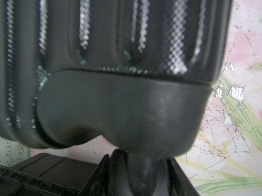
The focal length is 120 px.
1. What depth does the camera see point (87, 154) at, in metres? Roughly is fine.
I'd estimate 0.36m.
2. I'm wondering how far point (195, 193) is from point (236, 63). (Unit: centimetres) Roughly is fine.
I get 25cm.
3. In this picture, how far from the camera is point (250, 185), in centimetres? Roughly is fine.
Approximately 23cm.
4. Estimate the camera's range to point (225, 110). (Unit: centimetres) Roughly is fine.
23cm.
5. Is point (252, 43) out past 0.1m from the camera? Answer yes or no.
Yes
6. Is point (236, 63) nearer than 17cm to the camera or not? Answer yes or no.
No
